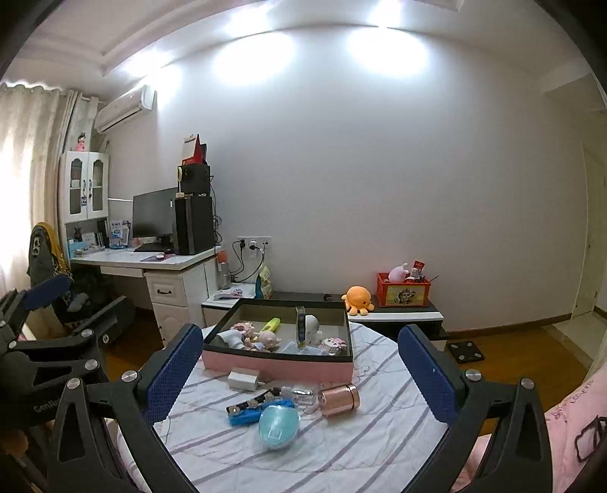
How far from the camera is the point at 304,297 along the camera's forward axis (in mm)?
1519

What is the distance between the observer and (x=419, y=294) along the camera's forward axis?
129.4cm

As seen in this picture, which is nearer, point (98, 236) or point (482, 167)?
point (482, 167)

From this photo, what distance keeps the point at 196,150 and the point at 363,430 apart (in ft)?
5.220

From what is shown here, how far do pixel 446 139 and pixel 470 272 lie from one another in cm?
99.2

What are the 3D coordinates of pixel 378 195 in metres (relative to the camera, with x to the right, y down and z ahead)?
(0.516, -0.413, 1.419)

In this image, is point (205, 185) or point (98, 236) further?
point (98, 236)

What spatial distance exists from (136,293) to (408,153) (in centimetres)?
272.3

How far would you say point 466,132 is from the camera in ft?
3.927

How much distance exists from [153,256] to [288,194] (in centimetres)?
99.9

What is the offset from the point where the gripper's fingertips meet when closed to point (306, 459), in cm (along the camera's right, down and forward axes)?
(0.8, 21.3, 8.3)

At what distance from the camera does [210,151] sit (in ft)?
4.992

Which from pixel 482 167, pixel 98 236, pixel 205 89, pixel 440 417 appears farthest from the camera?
pixel 98 236

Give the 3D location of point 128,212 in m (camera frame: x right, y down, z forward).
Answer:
(-1.622, -0.450, 1.772)

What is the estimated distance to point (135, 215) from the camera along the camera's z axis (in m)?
1.562

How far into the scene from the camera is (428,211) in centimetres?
138.2

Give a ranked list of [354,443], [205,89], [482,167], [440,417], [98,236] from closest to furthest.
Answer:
[440,417], [354,443], [482,167], [205,89], [98,236]

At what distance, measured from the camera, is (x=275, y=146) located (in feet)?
4.754

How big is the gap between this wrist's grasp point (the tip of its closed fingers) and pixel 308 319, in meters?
0.349

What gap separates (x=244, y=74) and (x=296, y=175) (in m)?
0.967

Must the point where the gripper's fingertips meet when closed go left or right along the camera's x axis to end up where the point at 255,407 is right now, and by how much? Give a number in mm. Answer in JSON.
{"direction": "left", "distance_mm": 65}

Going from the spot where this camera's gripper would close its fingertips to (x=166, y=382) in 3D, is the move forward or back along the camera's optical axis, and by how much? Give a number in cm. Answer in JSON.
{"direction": "back", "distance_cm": 5.8}

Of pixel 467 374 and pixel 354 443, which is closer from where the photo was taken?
pixel 467 374

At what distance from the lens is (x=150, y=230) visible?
155.0cm

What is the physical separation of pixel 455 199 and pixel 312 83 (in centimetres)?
129.5

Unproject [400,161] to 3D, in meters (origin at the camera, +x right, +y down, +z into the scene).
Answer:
(0.673, -0.647, 1.346)

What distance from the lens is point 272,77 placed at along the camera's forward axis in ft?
4.375
